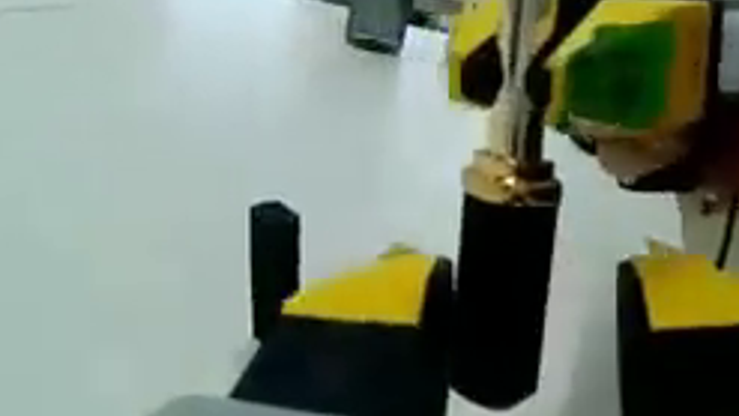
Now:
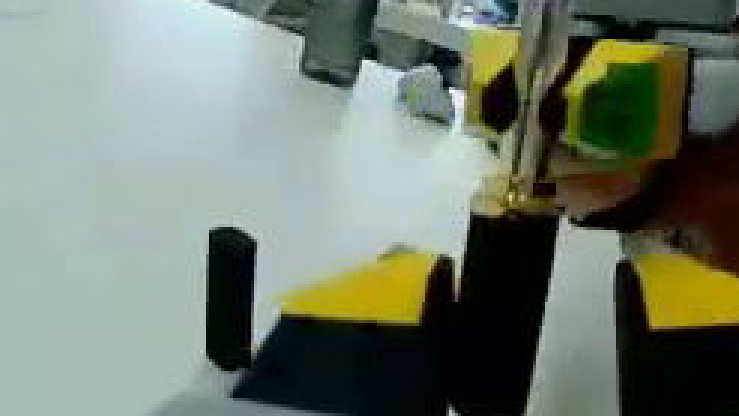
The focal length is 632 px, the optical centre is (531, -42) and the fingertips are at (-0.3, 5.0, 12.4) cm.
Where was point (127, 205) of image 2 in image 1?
[167, 186]
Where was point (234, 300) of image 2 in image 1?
[276, 275]
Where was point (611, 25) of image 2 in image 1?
out of view
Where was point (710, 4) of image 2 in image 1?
out of view
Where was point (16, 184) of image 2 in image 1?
[53, 175]
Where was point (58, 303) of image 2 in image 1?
[96, 289]
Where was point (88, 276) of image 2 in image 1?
[127, 260]
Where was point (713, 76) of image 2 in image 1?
out of view
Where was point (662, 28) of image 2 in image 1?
out of view
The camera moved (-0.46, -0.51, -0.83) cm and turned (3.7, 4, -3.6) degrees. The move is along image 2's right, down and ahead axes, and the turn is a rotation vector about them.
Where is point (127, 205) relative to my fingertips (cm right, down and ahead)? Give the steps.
In image 1: (167, 186)
Lens distortion: too large to triangulate
Estimated depth: about 24.8 cm
Right of the camera: about -20.0 cm
Down from the camera: about 12.1 cm
From the fingertips = (right, down, depth) - fingertips = (-20.0, 12.1, 24.8) - (-0.3, 5.0, 12.4) = (-19.7, 7.1, 12.4) cm
Between the fingers? no
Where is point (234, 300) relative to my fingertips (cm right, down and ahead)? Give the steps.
In image 1: (276, 275)
Lens distortion: too large to triangulate
Estimated depth: about 17.4 cm
Right of the camera: about -10.1 cm
Down from the camera: about 11.6 cm
From the fingertips = (right, down, depth) - fingertips = (-10.1, 11.6, 17.4) - (-0.3, 5.0, 12.4) = (-9.8, 6.6, 5.0) cm
Between the fingers? no
